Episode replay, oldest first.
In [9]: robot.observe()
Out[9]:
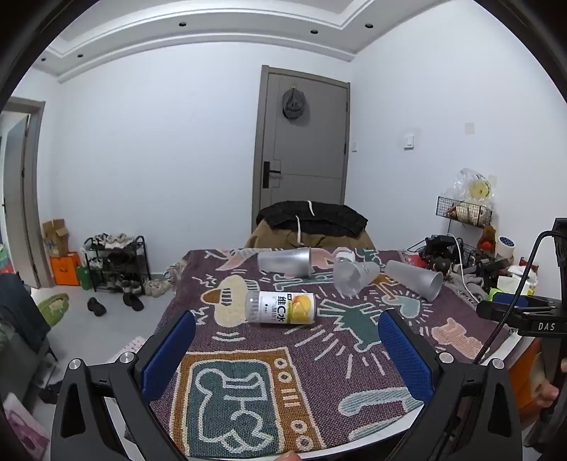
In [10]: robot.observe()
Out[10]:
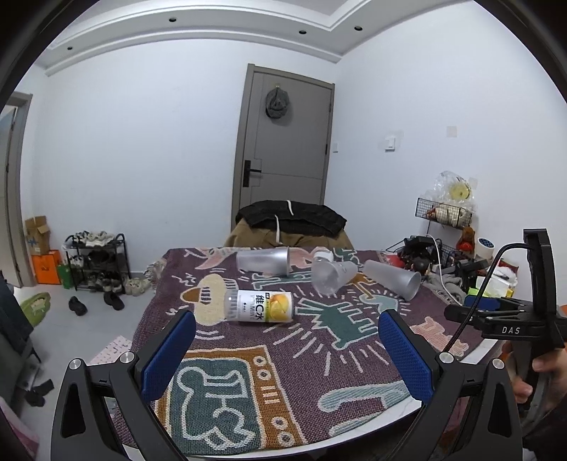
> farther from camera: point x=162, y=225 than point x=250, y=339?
yes
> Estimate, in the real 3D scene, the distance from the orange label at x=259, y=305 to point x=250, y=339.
66 mm
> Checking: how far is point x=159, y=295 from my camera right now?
398 mm
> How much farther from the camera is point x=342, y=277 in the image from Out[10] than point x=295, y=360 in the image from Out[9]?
215 mm
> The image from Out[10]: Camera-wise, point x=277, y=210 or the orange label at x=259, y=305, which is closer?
the orange label at x=259, y=305
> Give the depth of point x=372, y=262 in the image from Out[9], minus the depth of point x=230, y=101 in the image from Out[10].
-951 mm
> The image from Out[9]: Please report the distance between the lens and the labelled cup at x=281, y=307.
388 mm
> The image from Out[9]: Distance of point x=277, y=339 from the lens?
371 mm
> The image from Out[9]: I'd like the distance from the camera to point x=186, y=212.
1773 mm
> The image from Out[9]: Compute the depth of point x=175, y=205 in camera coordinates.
1727 mm
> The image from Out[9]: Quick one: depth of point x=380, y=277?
639 mm
